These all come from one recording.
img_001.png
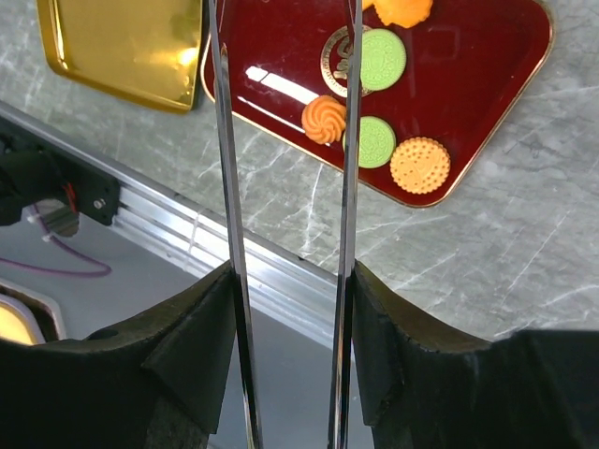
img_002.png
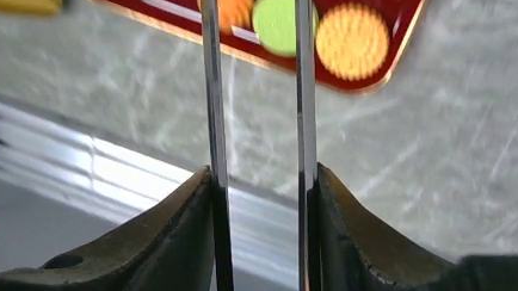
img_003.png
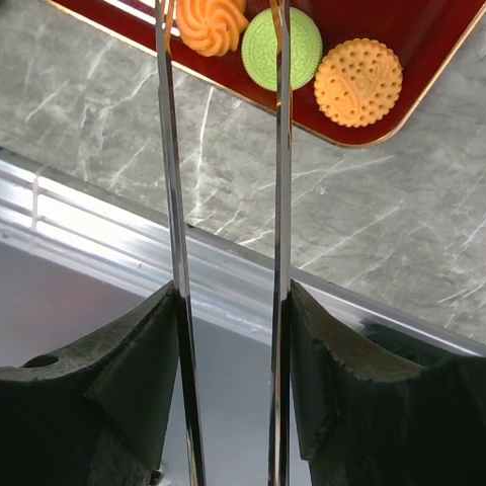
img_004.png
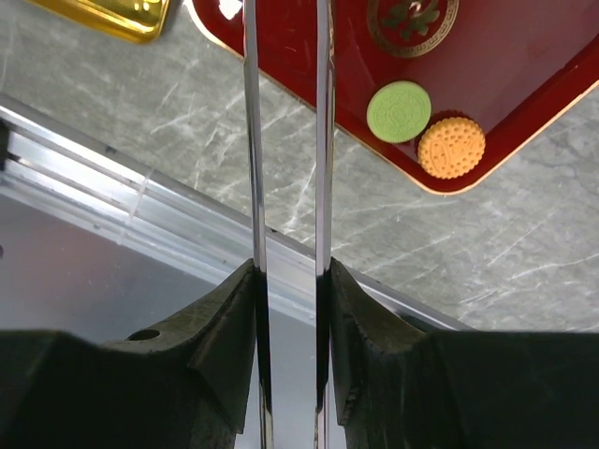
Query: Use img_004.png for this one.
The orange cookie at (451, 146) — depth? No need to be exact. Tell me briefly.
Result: I'd say 268 millimeters.
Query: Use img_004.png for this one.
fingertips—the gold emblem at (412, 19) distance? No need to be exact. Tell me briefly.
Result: The fingertips are 179 millimeters from the gold emblem at (412, 19).
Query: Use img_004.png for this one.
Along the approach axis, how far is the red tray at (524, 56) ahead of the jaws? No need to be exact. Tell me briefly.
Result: 156 millimeters or so.
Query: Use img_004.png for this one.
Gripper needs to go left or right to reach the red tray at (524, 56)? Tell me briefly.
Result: Hmm, right.
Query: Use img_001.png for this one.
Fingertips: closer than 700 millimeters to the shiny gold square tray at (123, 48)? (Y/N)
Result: Y
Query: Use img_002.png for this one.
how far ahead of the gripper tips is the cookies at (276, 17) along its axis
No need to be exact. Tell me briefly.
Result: Close to 173 millimeters.
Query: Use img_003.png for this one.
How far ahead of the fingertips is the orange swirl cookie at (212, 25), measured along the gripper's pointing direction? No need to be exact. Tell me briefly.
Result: Around 145 millimeters forward.
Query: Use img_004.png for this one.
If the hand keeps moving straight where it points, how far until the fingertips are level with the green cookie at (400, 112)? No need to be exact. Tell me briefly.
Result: 143 millimeters ahead.
